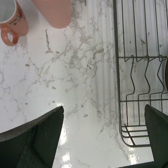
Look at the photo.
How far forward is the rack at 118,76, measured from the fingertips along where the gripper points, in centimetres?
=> 18.5 centimetres
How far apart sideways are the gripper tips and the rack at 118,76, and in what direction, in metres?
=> 0.034 metres to the right
